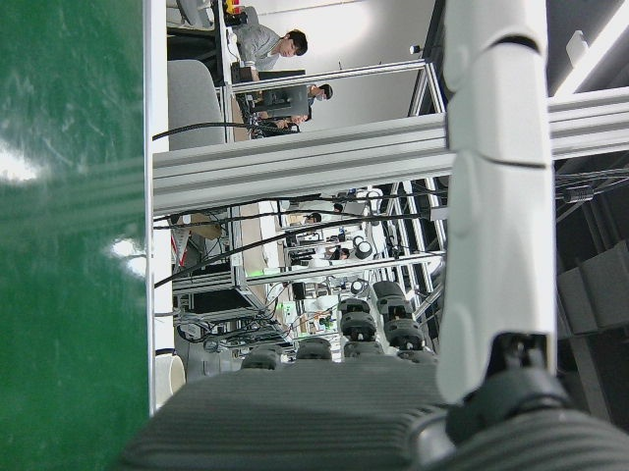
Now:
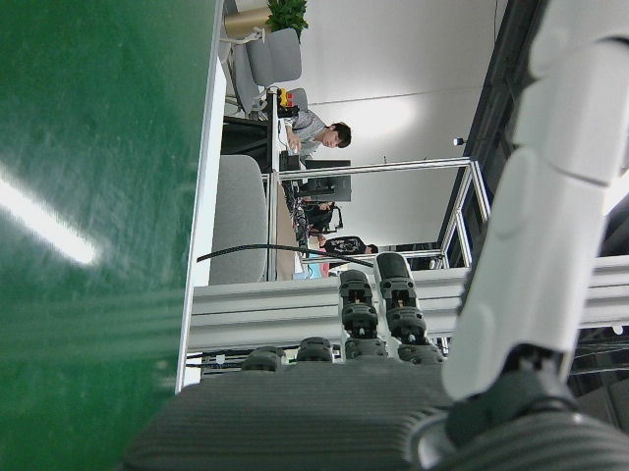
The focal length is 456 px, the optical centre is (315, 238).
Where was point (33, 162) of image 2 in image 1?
out of view
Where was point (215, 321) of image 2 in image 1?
[180, 182]
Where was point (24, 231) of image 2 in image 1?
out of view
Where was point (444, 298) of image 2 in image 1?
[393, 146]
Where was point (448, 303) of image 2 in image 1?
[396, 149]
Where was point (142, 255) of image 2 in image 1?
[101, 73]
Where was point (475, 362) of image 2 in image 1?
on the gripper
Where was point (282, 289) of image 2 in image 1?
[241, 149]
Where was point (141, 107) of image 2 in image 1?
out of view
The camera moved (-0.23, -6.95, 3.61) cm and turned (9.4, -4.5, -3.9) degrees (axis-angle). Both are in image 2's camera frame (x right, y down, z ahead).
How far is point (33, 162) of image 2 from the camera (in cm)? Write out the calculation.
Same point in image 1: out of view, so can't triangulate
Estimated depth ~ 16.6 cm
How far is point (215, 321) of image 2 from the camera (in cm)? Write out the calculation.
Same point in image 1: (180, 182)
Lens distortion: small
Without the rotation = (180, 182) rotated by (-9.4, 4.5, 3.9) degrees = (221, 250)
Parallax in y = 250 - 321 = -71 px
Pixels from centre = 250 - 238 = 12 px
Depth = (focal length * move down - pixels from centre * move ahead) / parallax = (456 * (-6.95) - 12 * 3.61) / (-71) = (-3169.2 - 43.32) / (-71) = -3212.52 / (-71) = 45.2 cm
